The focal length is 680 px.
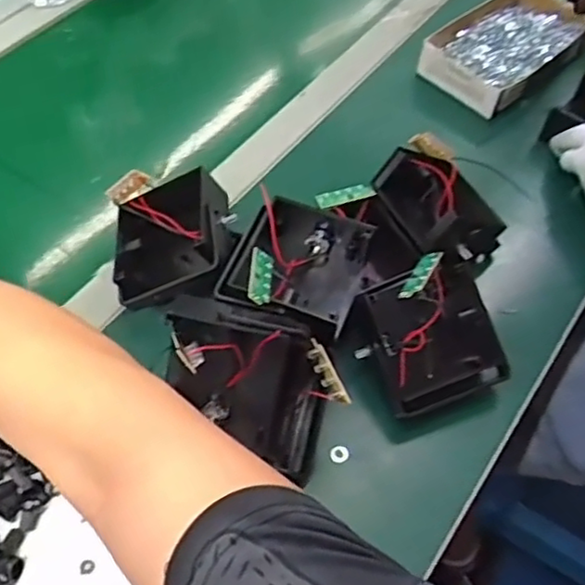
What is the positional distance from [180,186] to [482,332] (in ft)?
0.860

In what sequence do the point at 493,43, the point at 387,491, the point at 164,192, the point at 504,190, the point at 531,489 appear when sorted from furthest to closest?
the point at 531,489 → the point at 493,43 → the point at 504,190 → the point at 164,192 → the point at 387,491

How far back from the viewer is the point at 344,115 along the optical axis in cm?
67.2

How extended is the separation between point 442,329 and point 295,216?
14.1cm

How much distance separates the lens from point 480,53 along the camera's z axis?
70.2 cm

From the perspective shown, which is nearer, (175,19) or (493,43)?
(493,43)

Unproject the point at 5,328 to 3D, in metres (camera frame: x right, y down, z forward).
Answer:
(-0.146, 0.018, 0.340)

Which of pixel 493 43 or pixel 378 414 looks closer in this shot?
pixel 378 414

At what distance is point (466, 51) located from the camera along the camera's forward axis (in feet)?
2.310

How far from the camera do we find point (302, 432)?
471mm

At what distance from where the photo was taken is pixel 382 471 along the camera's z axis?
0.491 meters

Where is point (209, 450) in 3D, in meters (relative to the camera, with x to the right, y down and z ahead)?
(-0.038, 0.072, 0.308)

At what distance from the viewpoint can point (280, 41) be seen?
3.678ft

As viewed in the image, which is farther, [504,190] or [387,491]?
[504,190]

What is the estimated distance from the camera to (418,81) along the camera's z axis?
70.4cm

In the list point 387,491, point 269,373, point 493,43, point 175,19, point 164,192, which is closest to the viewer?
point 269,373

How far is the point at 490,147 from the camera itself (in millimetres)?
665

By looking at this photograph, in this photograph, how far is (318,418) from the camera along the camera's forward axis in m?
0.476

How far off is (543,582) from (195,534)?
989 millimetres

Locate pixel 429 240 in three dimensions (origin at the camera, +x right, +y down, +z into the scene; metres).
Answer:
(0.106, -0.040, 0.524)

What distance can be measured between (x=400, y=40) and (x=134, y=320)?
414 mm

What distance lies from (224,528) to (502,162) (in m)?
0.503

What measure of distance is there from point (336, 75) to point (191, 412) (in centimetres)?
48.2
